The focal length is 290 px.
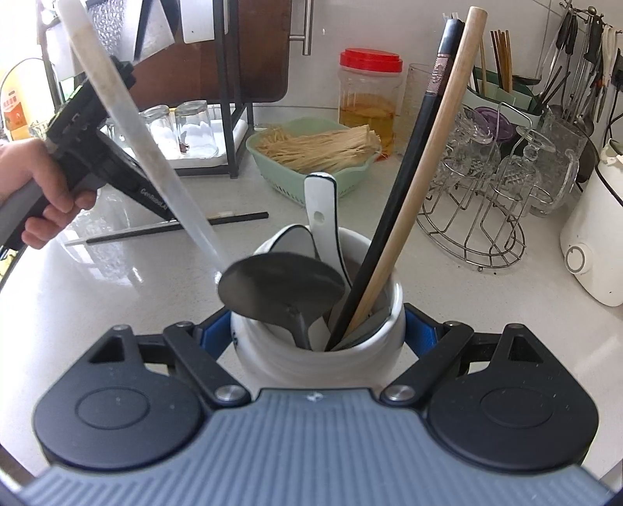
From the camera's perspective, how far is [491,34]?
0.30m

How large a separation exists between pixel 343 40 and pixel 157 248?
40.6cm

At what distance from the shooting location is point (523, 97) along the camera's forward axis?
0.34m

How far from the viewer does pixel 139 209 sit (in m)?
0.33

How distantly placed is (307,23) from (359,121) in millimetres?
167

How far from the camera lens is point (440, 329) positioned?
0.303ft

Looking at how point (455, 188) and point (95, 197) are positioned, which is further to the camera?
point (455, 188)

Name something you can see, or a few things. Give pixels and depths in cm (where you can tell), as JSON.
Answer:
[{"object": "white ceramic spoon", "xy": [323, 218], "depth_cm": 11.9}, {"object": "wire glass stand", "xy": [479, 218]}, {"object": "long white utensil", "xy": [129, 129]}, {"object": "black stick", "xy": [409, 167]}, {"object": "white utensil holder", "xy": [273, 358], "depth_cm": 9.6}, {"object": "dark ladle", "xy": [280, 290]}]

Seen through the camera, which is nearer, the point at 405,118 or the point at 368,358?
the point at 368,358

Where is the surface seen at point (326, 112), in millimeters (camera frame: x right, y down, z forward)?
(19, -234, 476)

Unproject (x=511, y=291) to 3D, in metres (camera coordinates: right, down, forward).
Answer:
(0.216, 0.053, 0.264)

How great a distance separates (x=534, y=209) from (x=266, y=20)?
0.51 metres

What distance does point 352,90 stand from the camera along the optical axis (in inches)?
14.43

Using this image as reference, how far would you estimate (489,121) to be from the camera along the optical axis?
0.27 meters

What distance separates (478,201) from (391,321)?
0.35 m

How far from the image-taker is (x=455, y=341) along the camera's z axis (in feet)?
0.25

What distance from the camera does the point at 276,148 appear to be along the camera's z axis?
33.5 cm

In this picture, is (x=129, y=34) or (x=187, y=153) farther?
(x=187, y=153)
